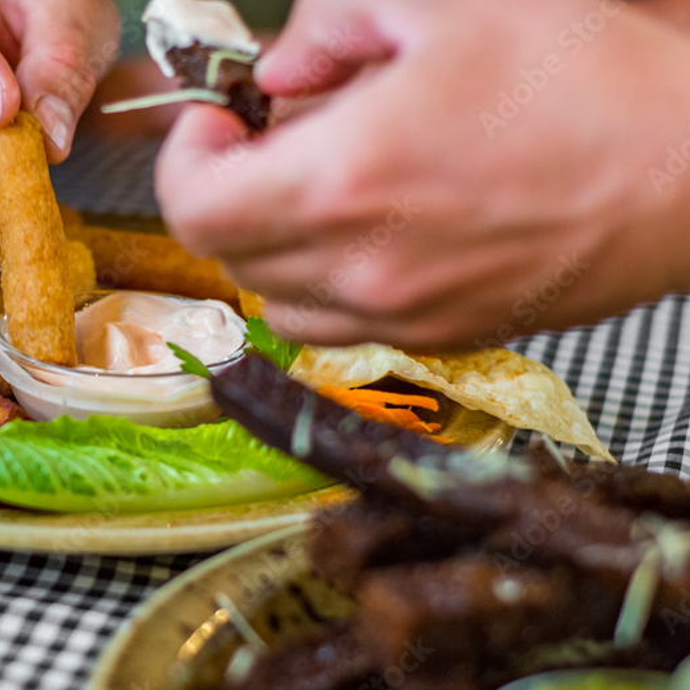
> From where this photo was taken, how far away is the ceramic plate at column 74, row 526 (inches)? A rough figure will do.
I'd say 20 inches.
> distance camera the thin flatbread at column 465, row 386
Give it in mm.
Approximately 598 millimeters.
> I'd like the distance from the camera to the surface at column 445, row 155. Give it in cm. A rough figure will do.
It's about 43 centimeters away.
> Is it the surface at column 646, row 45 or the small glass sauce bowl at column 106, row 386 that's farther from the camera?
The small glass sauce bowl at column 106, row 386 is the farther one.
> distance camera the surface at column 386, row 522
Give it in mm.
Depth: 426 millimeters.
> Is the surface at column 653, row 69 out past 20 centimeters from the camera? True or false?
true
